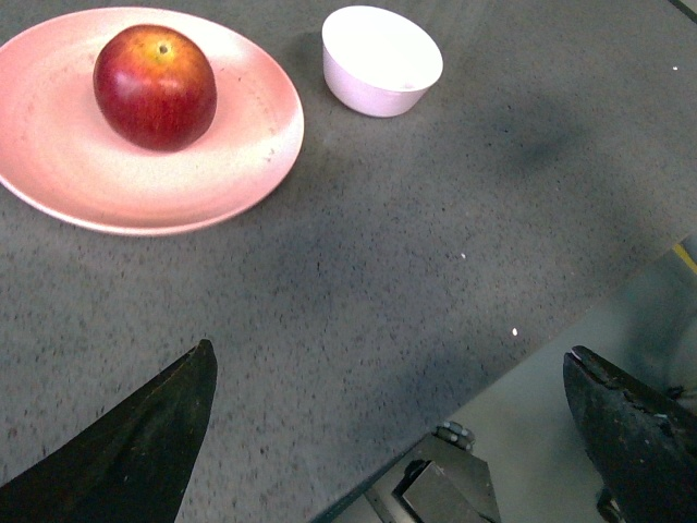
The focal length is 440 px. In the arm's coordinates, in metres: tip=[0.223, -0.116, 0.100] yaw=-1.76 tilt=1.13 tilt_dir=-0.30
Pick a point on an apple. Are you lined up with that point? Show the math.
Apple: at (154, 86)
Going straight down, the gripper lands at: (281, 475)
Gap right in the image: about -0.112 m
Gap up in the image: about 0.206 m
Image right, in the arm's axes = (cos(yaw), sin(yaw)) = (cos(-1.76), sin(-1.76)) = (-0.188, -0.982)
Image up, in the arm's axes = (-sin(yaw), cos(yaw)) = (0.982, -0.188)
Move = gap right * image right + gap up * image up = -0.112 * (-0.188, -0.982) + 0.206 * (0.982, -0.188) = (0.223, 0.071) m
Goal = tip + move = (0.223, -0.116) + (0.223, 0.071) = (0.446, -0.045) m
Distance to move = sqrt(0.223^2 + 0.071^2) = 0.234 m
Lined up (within 0.02 m)? 0.234 >= 0.02, so no
